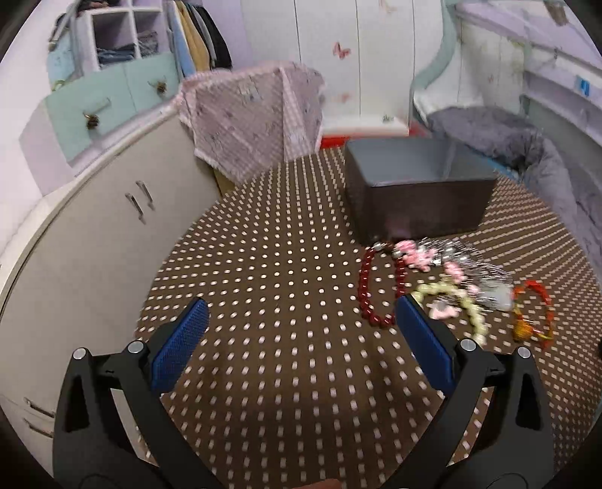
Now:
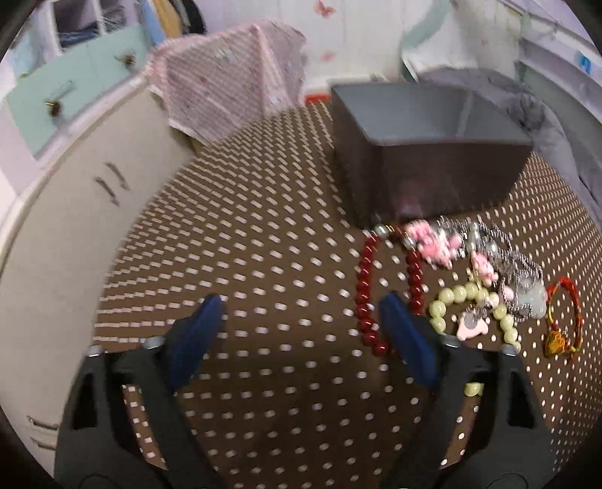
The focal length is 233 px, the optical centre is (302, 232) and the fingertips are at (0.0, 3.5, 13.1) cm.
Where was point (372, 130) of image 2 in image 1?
[370, 175]
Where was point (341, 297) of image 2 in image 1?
[347, 288]
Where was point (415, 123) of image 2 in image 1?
[407, 168]
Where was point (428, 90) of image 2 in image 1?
[421, 141]
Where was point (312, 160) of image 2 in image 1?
[327, 196]
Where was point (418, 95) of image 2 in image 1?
[412, 146]
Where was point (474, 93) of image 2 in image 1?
[457, 143]
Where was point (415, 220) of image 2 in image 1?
[404, 240]
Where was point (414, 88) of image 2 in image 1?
[409, 140]
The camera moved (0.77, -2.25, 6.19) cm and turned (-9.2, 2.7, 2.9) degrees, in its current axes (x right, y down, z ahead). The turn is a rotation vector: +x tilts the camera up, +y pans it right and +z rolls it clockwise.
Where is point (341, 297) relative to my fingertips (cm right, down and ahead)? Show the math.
Match in image 1: (347, 288)
Lens distortion: small
Corrected for the turn = (347, 288) rotated by (9.2, -2.7, -2.9) degrees = (336, 247)
Shift in y = 247 - 297 = -50 px
Pixels from centre = 247 - 232 = 15 px
Depth = (focal length · move down - pixels from centre · move ahead) / shift = (233 · (-2.25) - 15 · 6.19) / (-50) = (-524.25 - 92.85) / (-50) = -617.1 / (-50) = 12.3 cm
Right of the camera ≈ 2.2 cm
Down from the camera ≈ 3.6 cm
Offset = (right, down, depth) - fingertips = (2.2, 3.6, 12.3) - (0.0, 3.5, 13.1) = (2.2, 0.1, -0.8) cm
Between the fingers? maybe
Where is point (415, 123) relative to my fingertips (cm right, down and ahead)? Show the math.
Match in image 1: (407, 168)
Lens distortion: too large to triangulate
Depth by eye ≈ 17.8 cm
Right of the camera ≈ 10.4 cm
Down from the camera ≈ -10.0 cm
Offset = (right, down, depth) - fingertips = (10.4, -10.0, 17.8) - (0.0, 3.5, 13.1) = (10.4, -13.5, 4.7) cm
Between the fingers? no
